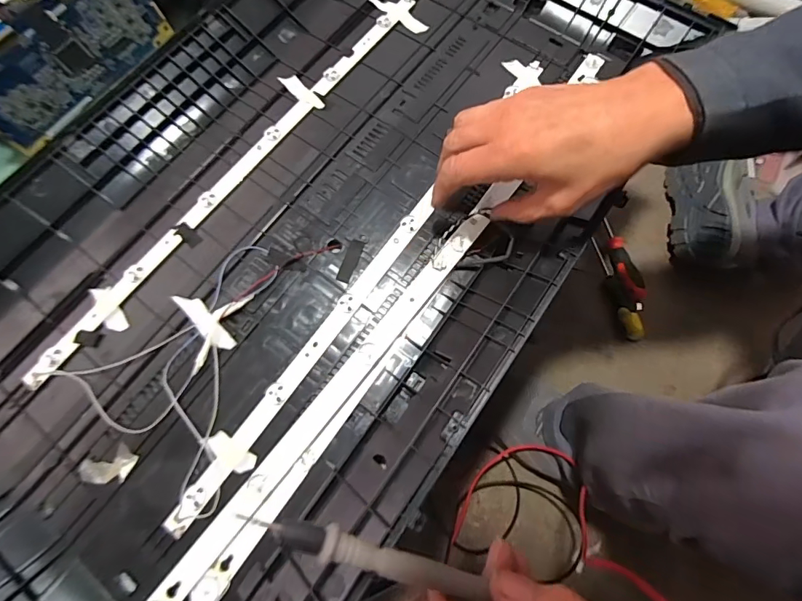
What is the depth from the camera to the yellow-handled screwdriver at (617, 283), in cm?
67.3
